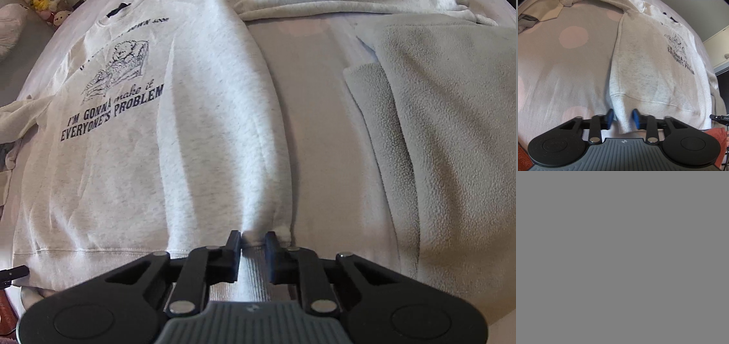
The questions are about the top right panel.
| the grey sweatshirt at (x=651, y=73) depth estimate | 7.4 in |
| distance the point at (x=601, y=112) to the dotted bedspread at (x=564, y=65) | 4.0 in |
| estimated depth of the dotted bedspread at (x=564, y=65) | 5.7 in |
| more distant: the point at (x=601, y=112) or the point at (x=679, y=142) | the point at (x=601, y=112) |
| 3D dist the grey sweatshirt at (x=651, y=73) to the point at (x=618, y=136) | 5.2 in |
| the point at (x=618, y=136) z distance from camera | 5.7 in |
